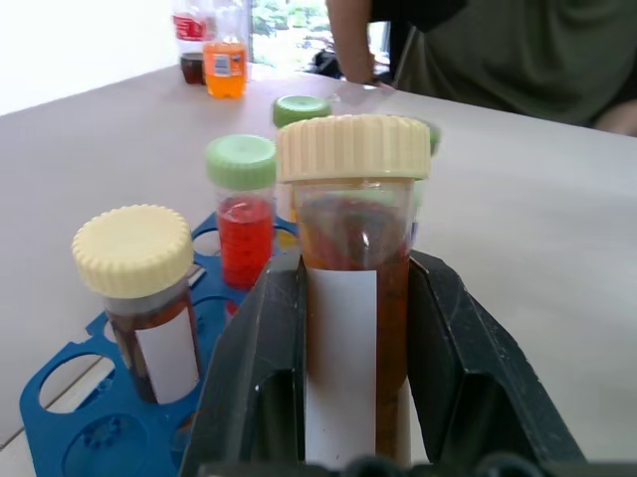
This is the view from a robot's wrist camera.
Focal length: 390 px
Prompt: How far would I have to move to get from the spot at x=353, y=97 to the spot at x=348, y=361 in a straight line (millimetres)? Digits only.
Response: 671

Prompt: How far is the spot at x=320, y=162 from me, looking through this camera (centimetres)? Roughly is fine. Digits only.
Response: 7

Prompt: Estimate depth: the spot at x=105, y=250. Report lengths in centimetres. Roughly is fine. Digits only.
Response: 12

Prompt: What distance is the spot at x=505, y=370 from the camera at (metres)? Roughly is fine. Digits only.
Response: 0.06

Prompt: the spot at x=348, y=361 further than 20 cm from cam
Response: nope

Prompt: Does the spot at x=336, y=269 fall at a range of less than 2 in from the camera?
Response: nope

